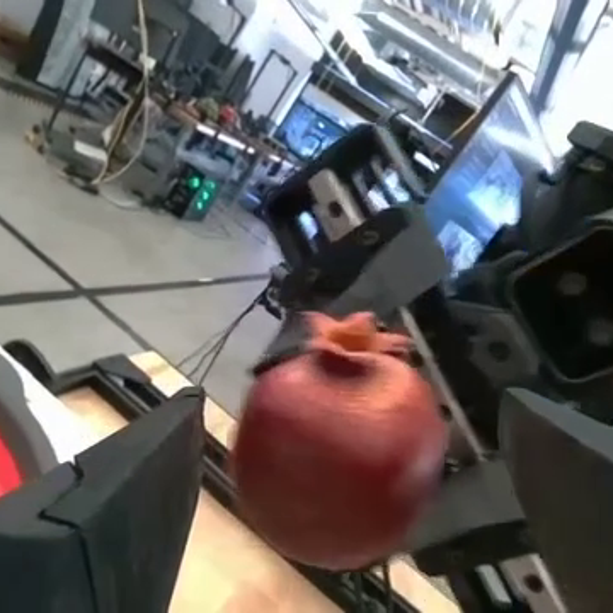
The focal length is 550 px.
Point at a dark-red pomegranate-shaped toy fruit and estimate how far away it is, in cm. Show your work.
Pixel: (338, 453)
Edges: (278, 549), (403, 336)
Span in pixels = sqrt((403 - 278)**2 + (549 - 336)**2) = 247 px
True span ~ 5.4 cm
Depth = focal length * true span / span in pixels = 550 * 5.4 / 247 = 12.0 cm
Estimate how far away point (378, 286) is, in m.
0.166
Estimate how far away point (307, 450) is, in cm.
11.2
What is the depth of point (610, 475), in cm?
7.3
